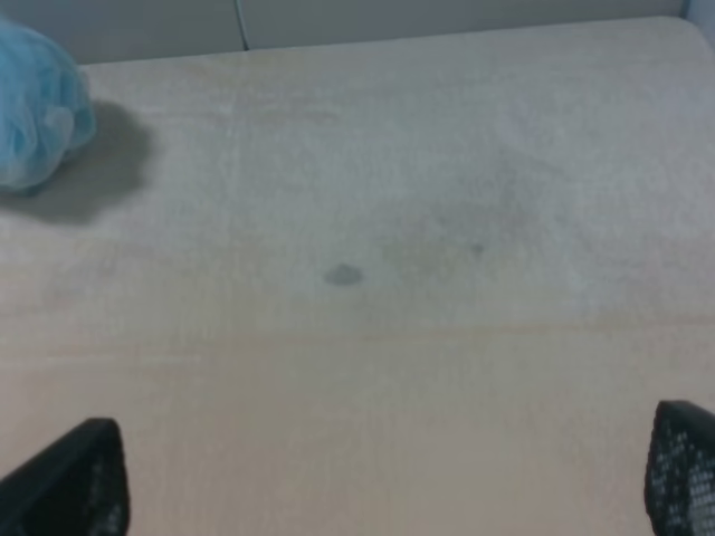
How distant is the surface at x=461, y=367 from the surface at x=122, y=41 in cm? Round it.
Answer: 48 centimeters
The surface at x=578, y=496 is how far from the camera in cm? Round it.
Answer: 36 centimeters
Range to the surface at x=631, y=285 in cm? Round it.
Answer: 46 centimeters
Can you tell if the surface at x=161, y=303 is more than 20 centimeters away from the camera?
Answer: Yes
Which object has the greater depth, the surface at x=461, y=367 or the surface at x=122, y=41?
Answer: The surface at x=122, y=41
Is the surface at x=125, y=407 further away from the camera than the surface at x=120, y=216?
Answer: No
Could you tell me how far apart the surface at x=161, y=303 and the surface at x=631, y=285 really are in cm? Round it.
Answer: 32 centimeters
Could you work out the distance between the surface at x=120, y=216 and the surface at x=125, y=407 in cm? Round it.
Answer: 17 centimeters
